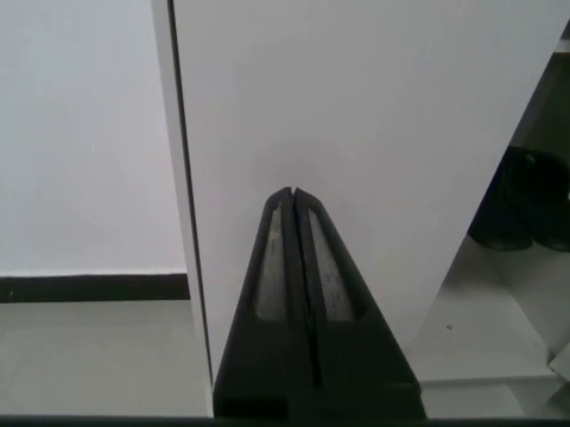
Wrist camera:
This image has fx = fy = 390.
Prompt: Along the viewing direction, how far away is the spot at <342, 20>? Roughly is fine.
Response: 8 inches

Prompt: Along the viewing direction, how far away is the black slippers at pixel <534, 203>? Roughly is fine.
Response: 18 inches

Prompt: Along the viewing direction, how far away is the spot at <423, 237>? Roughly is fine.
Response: 13 inches

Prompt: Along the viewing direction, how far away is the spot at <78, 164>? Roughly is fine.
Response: 21 inches

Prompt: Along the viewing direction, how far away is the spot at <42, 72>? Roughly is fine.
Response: 18 inches

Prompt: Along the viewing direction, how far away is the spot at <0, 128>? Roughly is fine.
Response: 20 inches

